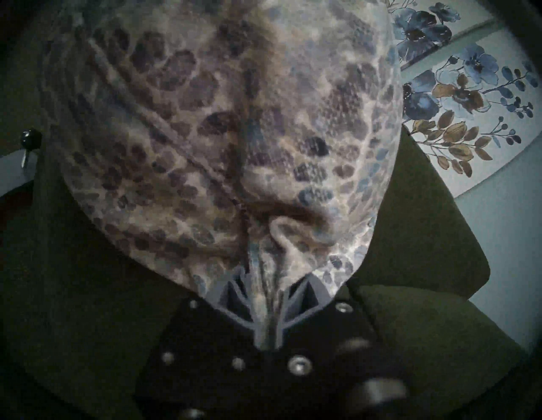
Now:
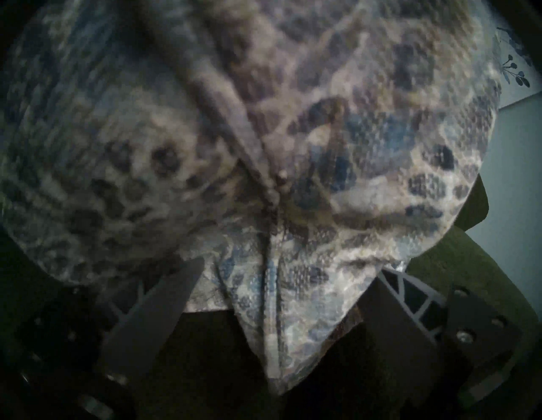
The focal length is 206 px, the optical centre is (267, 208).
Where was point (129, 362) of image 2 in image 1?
on the gripper
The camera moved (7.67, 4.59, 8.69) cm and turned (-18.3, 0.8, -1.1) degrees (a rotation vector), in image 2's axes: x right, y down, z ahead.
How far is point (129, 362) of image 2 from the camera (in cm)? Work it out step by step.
Same point in image 1: it moves with the camera, so can't triangulate
Depth ≈ 5.7 cm
